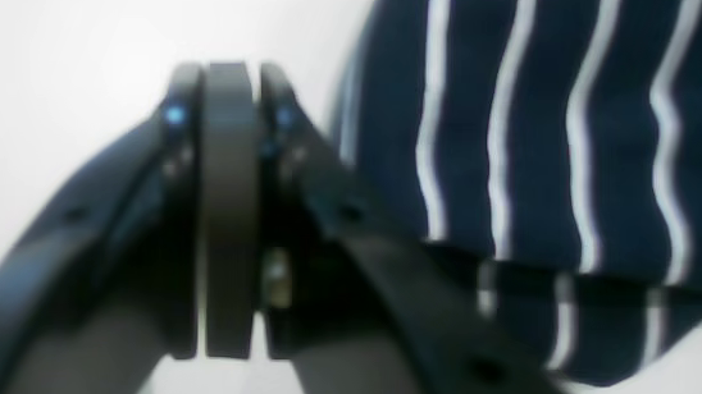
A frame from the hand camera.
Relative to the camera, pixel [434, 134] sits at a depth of 0.212 m.
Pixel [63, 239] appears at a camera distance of 0.076 m.
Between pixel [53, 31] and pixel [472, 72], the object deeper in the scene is pixel [472, 72].
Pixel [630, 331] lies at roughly 0.241 m from the camera.
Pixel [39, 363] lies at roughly 0.065 m from the camera.
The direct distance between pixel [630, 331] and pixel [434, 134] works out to 0.091 m.
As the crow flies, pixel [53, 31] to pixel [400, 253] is 0.145 m.
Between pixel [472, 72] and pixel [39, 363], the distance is 0.174 m.
